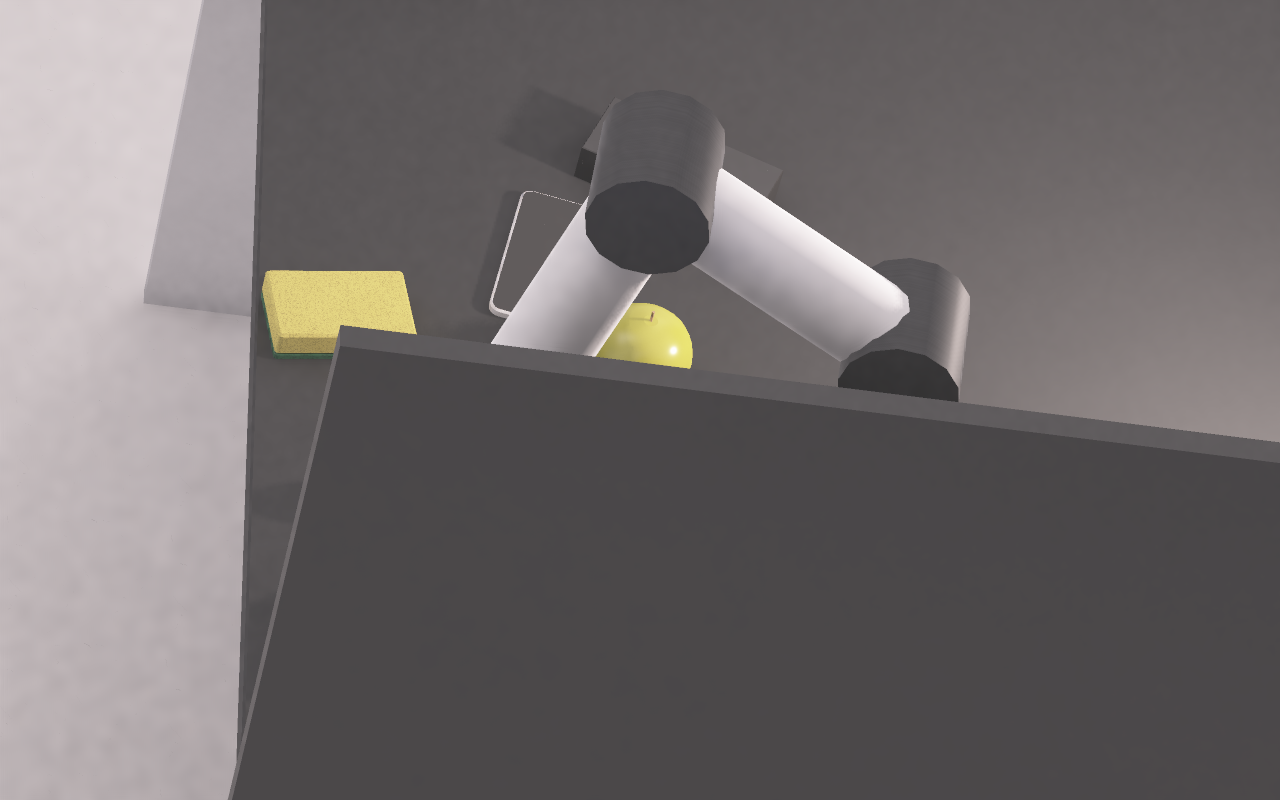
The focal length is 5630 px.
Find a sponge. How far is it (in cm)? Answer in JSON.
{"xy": [328, 304], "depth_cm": 451.4}
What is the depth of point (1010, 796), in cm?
415.7
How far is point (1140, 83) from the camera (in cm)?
494.5
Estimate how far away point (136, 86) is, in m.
5.824
